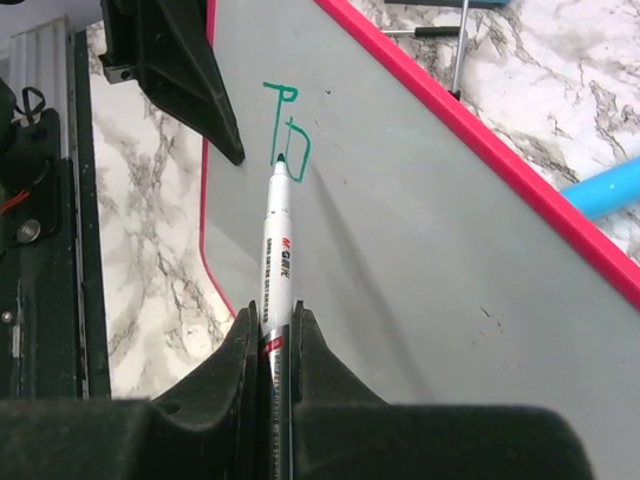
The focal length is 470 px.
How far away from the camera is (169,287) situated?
0.46 m

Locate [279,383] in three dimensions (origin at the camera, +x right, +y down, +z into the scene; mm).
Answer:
(-8, 27, 84)

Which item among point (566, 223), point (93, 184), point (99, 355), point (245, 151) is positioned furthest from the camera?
point (93, 184)

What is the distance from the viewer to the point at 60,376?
1.439 ft

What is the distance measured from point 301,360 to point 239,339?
2.1 centimetres

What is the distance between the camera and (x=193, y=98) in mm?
269

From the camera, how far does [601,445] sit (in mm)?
137

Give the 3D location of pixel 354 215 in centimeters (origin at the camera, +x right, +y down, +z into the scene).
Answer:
(1.5, -1.0, 19.9)

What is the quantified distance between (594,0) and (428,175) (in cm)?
50.8

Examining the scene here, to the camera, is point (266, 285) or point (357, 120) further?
point (357, 120)

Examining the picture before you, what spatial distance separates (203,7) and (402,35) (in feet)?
1.18

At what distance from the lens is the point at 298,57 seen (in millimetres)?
193

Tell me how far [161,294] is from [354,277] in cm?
30.4

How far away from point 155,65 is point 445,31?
0.38 meters

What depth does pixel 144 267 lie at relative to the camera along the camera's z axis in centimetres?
47.7

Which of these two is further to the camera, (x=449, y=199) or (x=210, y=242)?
(x=210, y=242)

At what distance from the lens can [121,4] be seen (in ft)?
0.80

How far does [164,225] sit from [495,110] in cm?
36.6

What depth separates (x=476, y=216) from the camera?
149 mm

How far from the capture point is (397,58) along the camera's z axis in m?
0.15

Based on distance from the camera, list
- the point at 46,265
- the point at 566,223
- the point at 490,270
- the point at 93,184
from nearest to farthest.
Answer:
the point at 566,223, the point at 490,270, the point at 46,265, the point at 93,184

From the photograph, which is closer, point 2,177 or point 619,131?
point 619,131

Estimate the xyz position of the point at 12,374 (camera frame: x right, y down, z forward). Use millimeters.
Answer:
(-311, 136, 446)
